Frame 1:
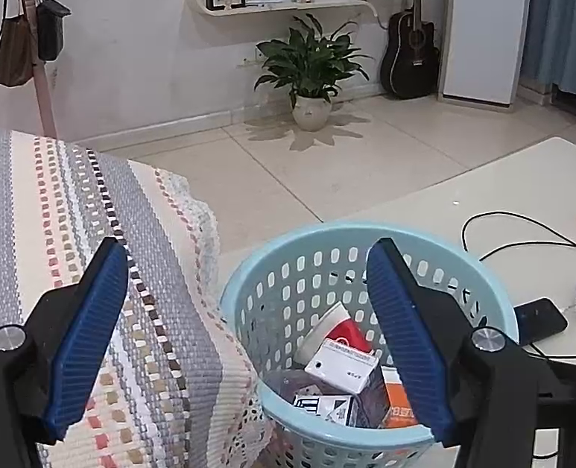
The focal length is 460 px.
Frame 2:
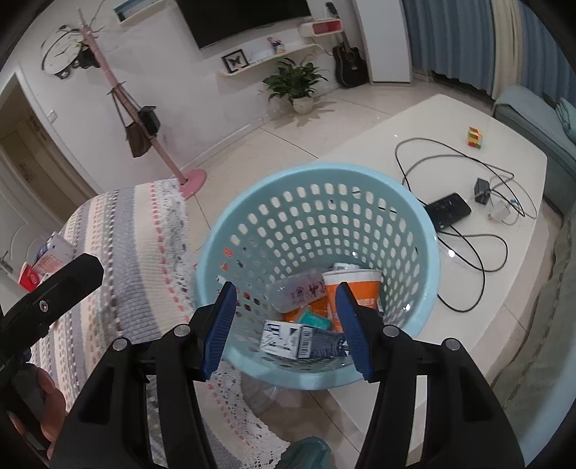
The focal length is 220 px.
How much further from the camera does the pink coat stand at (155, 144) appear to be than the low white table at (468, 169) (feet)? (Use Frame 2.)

Approx. 2.5 feet.

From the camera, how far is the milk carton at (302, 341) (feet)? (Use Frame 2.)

Approx. 0.7 feet.

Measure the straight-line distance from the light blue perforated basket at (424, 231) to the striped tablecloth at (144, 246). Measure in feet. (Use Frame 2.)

Approx. 1.0 feet.

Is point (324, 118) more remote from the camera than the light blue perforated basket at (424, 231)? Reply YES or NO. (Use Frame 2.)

YES.

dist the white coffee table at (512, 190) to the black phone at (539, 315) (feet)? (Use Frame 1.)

Approx. 1.4 feet.

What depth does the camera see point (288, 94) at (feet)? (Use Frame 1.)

Approx. 7.5 feet.

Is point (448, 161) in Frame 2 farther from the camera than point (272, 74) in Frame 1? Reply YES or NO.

NO.

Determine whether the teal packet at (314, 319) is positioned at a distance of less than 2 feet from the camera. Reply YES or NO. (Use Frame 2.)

YES.

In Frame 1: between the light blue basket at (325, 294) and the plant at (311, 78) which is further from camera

The plant.

